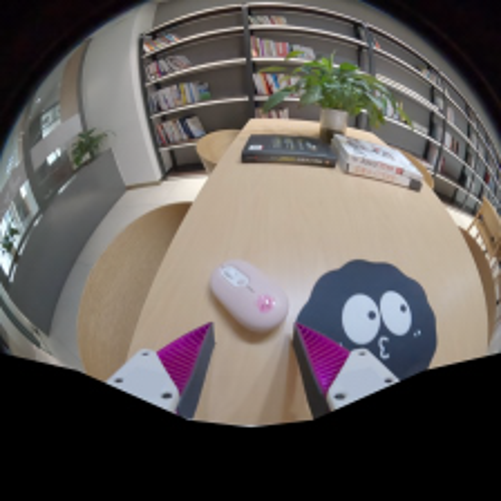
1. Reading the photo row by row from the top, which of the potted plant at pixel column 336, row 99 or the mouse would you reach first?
the potted plant
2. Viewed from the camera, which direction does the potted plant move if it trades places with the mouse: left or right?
left
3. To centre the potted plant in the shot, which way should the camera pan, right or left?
right
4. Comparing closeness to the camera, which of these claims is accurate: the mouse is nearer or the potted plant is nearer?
the mouse is nearer
